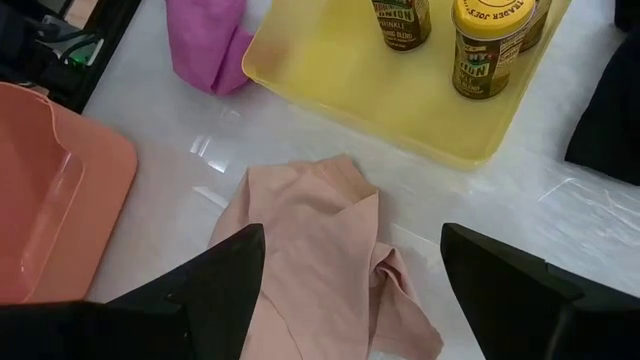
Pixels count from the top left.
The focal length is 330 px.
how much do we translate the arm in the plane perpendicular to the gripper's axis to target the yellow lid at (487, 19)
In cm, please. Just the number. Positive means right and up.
[9.3, 8.1]
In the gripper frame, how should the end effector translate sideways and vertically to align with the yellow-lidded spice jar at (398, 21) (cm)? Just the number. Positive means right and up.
[5.6, 8.9]
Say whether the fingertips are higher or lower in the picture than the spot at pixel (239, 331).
higher
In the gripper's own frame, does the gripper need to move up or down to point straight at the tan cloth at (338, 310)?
down
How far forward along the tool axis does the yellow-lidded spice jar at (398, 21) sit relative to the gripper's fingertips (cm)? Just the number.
23.6
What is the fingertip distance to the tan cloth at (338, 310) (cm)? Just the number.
20.7
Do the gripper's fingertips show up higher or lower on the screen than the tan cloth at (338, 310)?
higher
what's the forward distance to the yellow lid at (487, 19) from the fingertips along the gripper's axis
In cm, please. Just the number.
13.5
